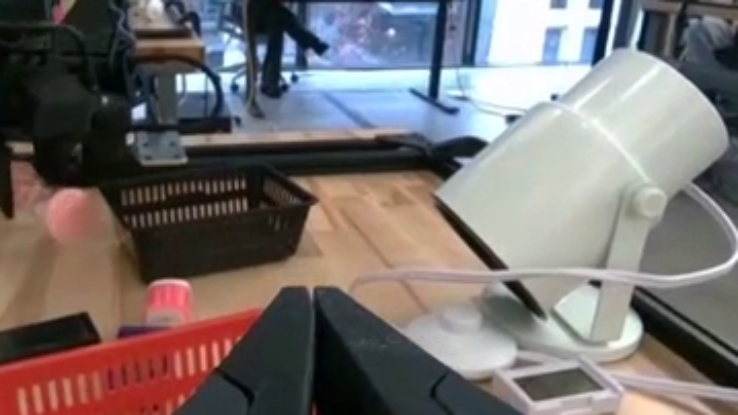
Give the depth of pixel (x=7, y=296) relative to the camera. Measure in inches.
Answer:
17.8 inches.
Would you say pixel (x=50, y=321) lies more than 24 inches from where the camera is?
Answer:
No.
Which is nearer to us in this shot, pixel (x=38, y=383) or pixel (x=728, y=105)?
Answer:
Pixel (x=38, y=383).
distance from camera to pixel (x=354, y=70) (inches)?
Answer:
179.9 inches.
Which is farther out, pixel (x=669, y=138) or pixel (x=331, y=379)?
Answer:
Pixel (x=669, y=138).
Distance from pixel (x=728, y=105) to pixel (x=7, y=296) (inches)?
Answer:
143.1 inches.
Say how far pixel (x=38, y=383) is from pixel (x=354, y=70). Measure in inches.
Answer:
172.9 inches.
